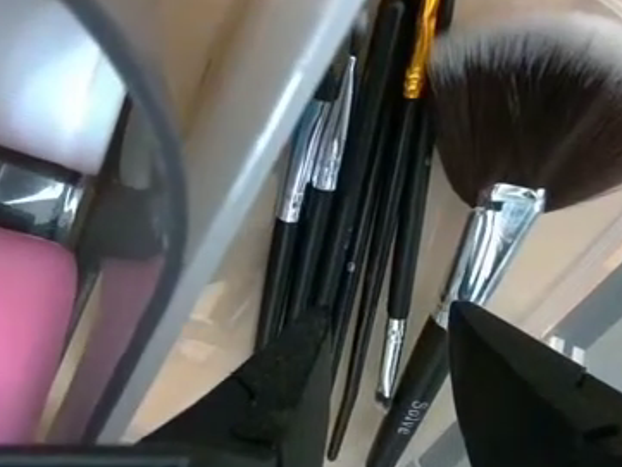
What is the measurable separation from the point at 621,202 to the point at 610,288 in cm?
3.4

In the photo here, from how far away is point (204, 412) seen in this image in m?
0.065

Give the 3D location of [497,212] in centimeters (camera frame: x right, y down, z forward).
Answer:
(4.4, -0.5, 13.0)

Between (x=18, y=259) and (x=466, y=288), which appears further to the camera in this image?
(x=466, y=288)

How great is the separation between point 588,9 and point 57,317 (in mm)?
122

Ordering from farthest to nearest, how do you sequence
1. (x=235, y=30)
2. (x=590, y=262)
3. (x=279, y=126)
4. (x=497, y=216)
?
(x=590, y=262), (x=497, y=216), (x=235, y=30), (x=279, y=126)

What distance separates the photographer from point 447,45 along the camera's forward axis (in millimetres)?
108

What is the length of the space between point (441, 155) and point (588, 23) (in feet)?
0.130

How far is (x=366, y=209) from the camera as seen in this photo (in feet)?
0.434

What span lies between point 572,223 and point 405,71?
3.01 inches

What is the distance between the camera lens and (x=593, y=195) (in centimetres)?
13.2

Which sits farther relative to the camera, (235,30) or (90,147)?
(235,30)

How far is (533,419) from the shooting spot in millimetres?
68

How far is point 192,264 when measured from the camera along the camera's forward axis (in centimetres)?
4.8

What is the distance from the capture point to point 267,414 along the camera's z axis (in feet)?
0.210

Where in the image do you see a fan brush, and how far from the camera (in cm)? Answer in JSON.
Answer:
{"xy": [552, 102], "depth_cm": 11.3}

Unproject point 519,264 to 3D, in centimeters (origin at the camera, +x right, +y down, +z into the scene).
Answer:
(6.2, 0.9, 16.3)

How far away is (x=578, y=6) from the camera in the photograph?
12.0 cm
